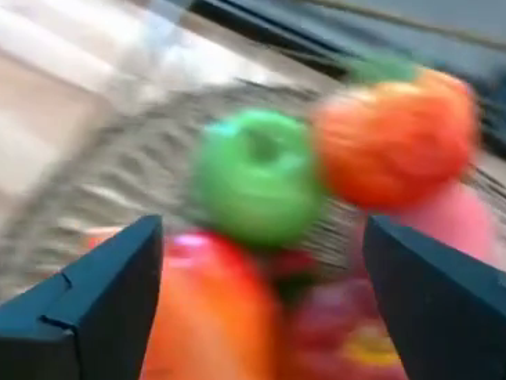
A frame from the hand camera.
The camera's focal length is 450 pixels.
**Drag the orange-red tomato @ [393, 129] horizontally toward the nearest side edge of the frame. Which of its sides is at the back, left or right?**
Left

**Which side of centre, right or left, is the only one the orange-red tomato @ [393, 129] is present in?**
Right

